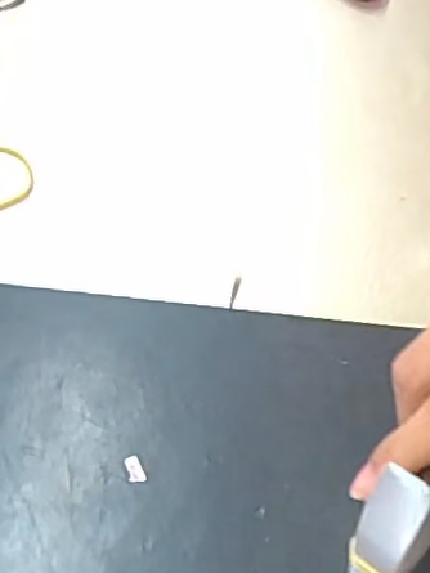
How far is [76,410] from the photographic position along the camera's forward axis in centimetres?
33.0

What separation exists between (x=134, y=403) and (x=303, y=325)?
3.08 inches

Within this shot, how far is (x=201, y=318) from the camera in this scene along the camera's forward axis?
346 mm

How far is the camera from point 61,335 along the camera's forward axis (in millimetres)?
349

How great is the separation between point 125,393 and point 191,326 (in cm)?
4.0

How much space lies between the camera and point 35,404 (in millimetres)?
335

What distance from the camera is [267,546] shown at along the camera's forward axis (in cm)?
29.4

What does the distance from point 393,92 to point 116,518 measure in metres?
0.260

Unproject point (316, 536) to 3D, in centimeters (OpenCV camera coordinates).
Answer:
(3.8, 9.5, 29.3)

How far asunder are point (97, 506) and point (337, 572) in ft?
0.320

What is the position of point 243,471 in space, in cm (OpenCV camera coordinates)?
(1.1, 7.4, 31.0)

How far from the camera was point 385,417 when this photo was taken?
1.016 feet

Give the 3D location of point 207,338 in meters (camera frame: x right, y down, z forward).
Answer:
(-0.003, 0.022, 0.340)

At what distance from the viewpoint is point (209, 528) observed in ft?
0.982

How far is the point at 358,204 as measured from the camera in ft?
1.299

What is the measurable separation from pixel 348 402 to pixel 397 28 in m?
0.226

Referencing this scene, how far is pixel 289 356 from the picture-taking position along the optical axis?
13.04 inches

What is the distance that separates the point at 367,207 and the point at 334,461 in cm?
14.0
